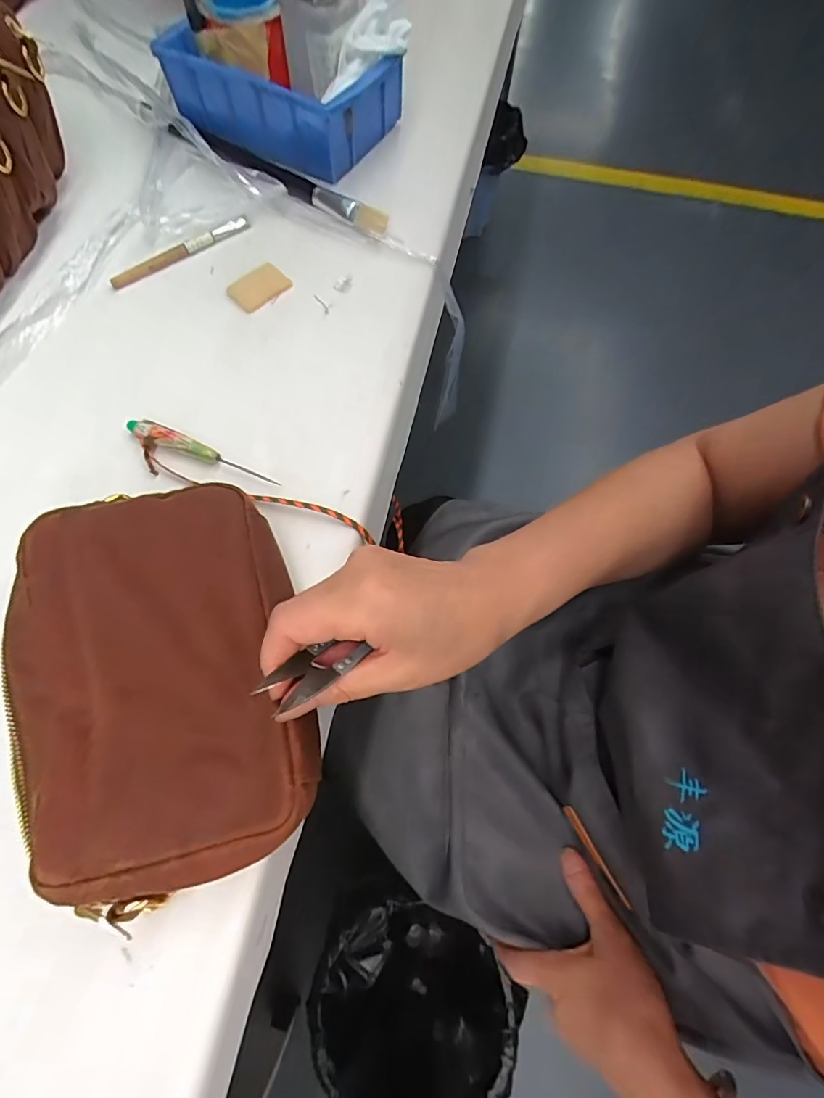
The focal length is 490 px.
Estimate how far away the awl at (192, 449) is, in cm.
33.6
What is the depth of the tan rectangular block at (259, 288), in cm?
40.1
